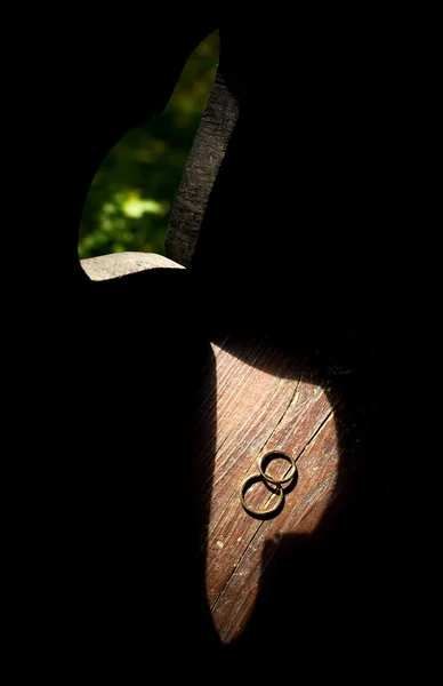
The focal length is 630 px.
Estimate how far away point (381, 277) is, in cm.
31.7
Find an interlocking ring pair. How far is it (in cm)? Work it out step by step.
Pixel: (267, 481)
Edge pixels: (251, 513), (283, 452)
Size in the image = √((283 - 251)² + (513 - 452)²) = 69 px
Physical size ≈ 3.2 cm
Depth = focal length × physical size / size in the image = 630 × 3.2 / 69 = 29.2 cm
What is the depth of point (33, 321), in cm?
24.6
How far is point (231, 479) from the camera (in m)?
0.290
